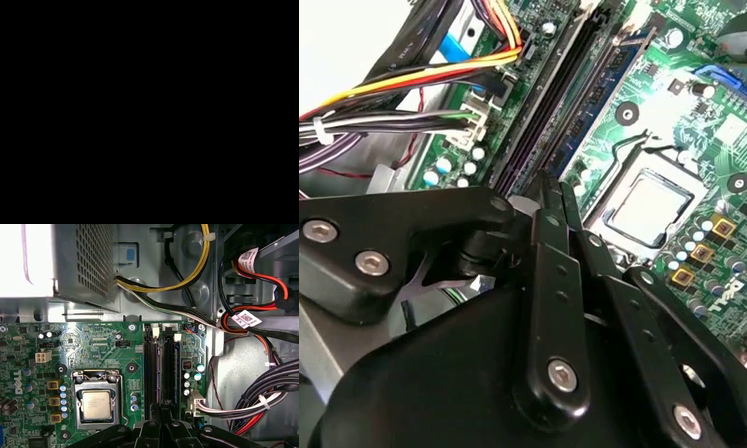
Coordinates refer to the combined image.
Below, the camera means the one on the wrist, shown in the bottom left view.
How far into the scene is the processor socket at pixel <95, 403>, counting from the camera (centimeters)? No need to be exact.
About 20cm from the camera.
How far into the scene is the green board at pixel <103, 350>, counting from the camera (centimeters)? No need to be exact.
About 20cm from the camera.
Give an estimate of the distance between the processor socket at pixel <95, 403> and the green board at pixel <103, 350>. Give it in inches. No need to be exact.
I'd say 2in.
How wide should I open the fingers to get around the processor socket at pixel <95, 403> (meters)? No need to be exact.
Around 0.03m, I'd say.
